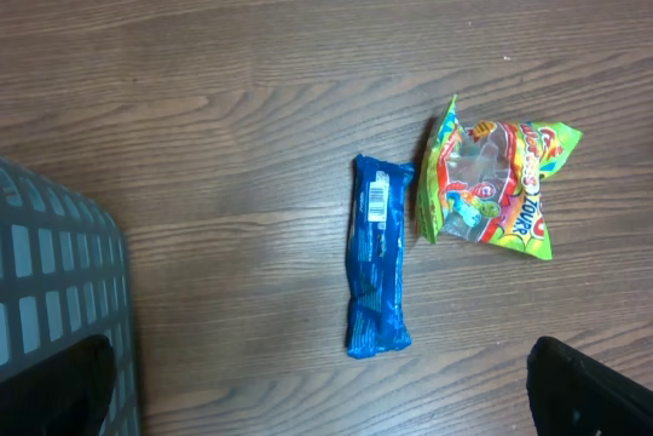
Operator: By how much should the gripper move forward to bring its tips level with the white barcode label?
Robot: 275 mm
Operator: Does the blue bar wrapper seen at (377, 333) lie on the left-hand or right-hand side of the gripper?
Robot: right
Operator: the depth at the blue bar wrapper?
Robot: 367 mm
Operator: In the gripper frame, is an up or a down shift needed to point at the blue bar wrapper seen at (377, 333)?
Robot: down
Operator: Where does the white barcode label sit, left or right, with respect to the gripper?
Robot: right
